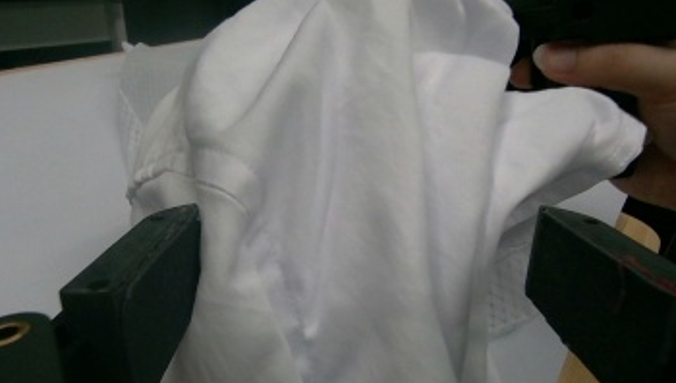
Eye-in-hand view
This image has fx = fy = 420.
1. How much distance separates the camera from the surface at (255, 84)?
0.112 m
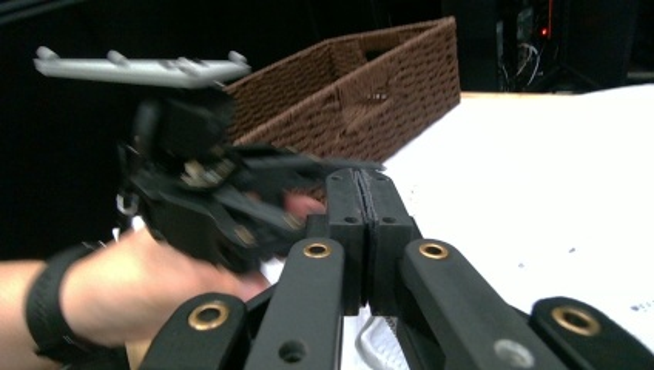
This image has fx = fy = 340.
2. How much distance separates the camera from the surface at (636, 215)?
0.236 m
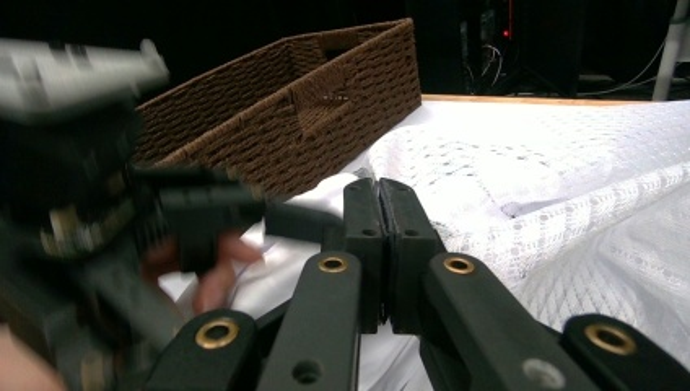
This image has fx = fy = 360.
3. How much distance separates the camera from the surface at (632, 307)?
0.194 m
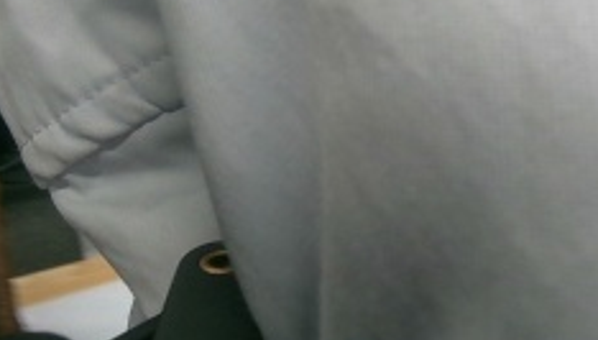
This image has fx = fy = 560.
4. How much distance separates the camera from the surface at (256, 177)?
0.065 m
